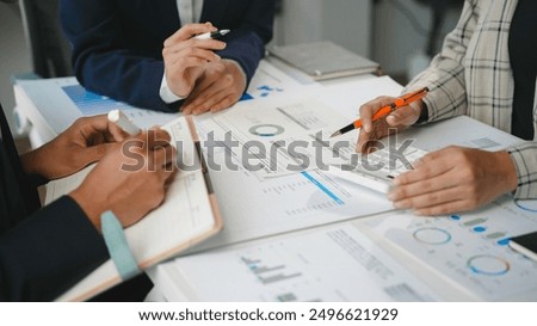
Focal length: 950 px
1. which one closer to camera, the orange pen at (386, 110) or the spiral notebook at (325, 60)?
The orange pen
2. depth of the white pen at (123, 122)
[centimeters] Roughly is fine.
About 105 cm
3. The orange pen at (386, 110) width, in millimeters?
About 11 mm
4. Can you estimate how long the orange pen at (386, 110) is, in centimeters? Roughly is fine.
About 13 cm
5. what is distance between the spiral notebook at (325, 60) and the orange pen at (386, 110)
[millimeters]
About 333 mm
